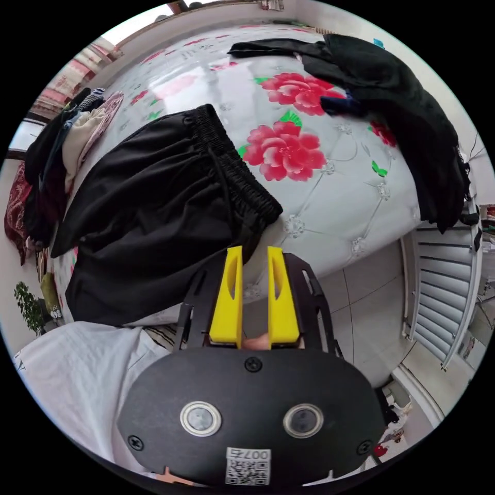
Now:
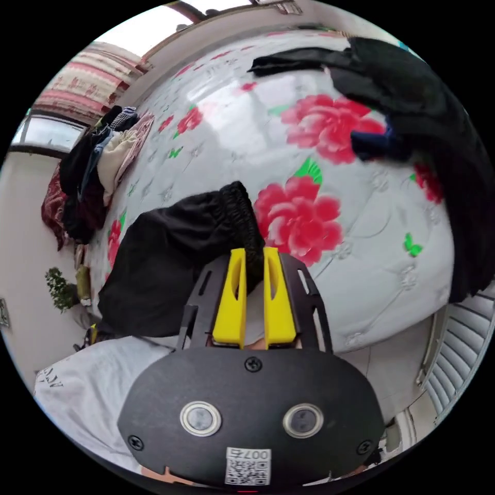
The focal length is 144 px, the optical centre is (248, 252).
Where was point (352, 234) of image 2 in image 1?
[332, 158]
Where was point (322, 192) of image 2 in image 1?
[303, 131]
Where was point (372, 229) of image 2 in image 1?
[346, 156]
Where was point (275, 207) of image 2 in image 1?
[266, 140]
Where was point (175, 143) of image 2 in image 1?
[154, 108]
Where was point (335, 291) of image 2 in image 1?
[331, 200]
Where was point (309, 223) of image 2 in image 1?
[297, 150]
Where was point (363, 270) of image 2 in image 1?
[347, 183]
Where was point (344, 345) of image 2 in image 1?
[350, 251]
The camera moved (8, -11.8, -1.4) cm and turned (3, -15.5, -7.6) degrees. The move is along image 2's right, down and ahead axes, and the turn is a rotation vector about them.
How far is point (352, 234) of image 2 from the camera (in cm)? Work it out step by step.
Match in image 1: (332, 158)
Lens distortion: too large to triangulate
Depth by eye: about 18.7 cm
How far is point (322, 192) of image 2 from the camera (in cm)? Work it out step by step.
Match in image 1: (303, 131)
Lens distortion: too large to triangulate
Depth by eye: about 20.6 cm
